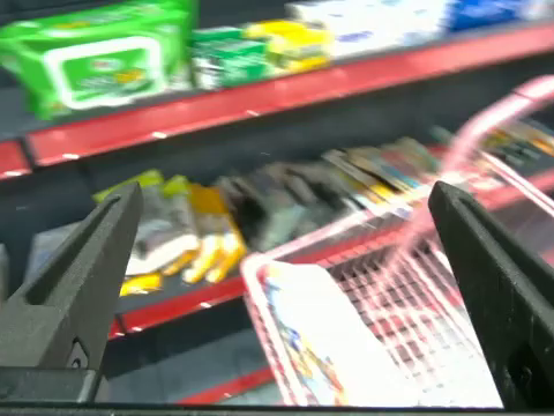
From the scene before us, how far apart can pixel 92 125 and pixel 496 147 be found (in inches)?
37.55

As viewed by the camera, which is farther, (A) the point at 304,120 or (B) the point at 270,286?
(A) the point at 304,120

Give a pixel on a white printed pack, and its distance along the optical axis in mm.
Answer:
(331, 340), 474 mm

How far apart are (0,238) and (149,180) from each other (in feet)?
1.15

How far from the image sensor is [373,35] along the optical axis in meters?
0.54

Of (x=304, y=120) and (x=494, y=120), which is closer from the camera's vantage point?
(x=494, y=120)

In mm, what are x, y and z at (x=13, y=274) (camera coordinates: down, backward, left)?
(138, -757, 549)

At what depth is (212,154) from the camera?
86.3 centimetres

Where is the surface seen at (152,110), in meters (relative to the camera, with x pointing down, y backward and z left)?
(-0.120, -0.463, 0.154)

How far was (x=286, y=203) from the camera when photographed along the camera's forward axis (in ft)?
2.71

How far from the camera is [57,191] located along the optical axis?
781 mm

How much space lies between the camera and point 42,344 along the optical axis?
73 mm

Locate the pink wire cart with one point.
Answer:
(394,302)

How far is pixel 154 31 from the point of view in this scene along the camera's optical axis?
1.342 feet

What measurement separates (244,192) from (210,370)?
0.49m

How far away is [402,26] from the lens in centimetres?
54.9

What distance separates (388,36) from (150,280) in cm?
60.2

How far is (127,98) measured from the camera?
0.45 meters

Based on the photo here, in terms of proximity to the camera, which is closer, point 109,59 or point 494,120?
point 109,59
